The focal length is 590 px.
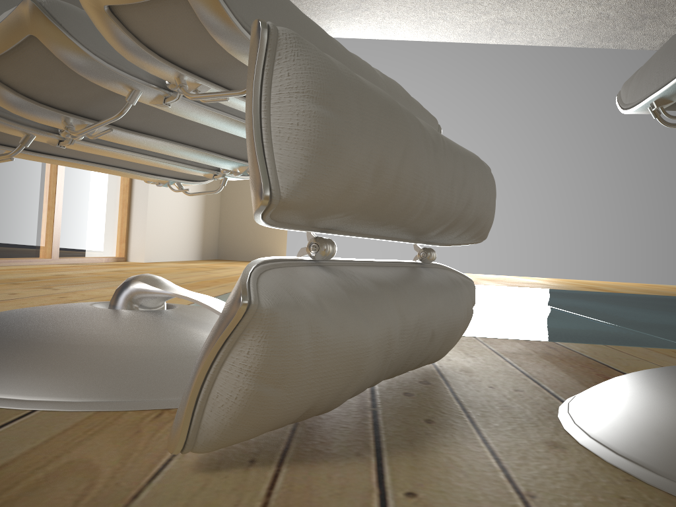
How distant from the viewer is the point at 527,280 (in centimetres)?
503

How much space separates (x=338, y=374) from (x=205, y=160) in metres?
0.46

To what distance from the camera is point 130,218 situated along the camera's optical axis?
13.7ft

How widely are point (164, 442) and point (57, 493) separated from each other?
105 millimetres

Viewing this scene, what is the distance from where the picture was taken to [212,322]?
73 centimetres

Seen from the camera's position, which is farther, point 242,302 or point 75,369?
point 75,369

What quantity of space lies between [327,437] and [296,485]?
104 millimetres

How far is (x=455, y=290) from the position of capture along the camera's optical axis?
29.6 inches

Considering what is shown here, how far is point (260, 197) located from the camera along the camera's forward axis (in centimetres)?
36

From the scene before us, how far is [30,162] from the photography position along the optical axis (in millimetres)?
2945

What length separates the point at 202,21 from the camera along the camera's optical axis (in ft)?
1.44

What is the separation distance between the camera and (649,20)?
542 centimetres

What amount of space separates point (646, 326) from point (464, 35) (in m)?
5.05

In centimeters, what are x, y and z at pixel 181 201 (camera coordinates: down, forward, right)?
(-29, 493, -132)

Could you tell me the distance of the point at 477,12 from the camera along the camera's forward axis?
5.44 m

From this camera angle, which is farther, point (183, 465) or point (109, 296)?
point (109, 296)

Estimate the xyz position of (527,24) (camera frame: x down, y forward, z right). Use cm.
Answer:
(-205, 565, 183)

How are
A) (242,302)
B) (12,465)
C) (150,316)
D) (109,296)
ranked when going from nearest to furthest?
(242,302)
(12,465)
(150,316)
(109,296)

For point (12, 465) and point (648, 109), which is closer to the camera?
point (12, 465)

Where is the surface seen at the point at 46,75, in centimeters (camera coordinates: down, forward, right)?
(-15, 54, -27)

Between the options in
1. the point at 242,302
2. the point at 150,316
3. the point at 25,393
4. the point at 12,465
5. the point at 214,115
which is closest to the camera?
the point at 242,302

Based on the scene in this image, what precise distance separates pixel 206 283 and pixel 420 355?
177 centimetres

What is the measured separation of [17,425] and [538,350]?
0.83m
